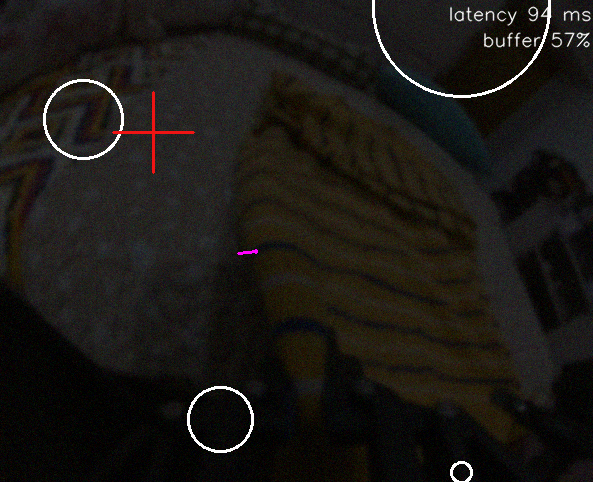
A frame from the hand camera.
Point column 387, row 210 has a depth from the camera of 11.7 inches.
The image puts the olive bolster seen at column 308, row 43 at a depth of 21.2 inches.
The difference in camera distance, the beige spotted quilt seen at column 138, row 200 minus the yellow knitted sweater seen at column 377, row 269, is -2.1 inches.
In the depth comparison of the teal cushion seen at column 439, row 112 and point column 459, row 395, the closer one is point column 459, row 395.
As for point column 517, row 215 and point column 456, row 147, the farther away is point column 517, row 215.
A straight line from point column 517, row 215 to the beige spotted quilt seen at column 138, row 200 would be 100.1 inches long.
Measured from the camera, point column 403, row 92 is 22.1 inches away.
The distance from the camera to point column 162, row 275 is 6.1 inches.
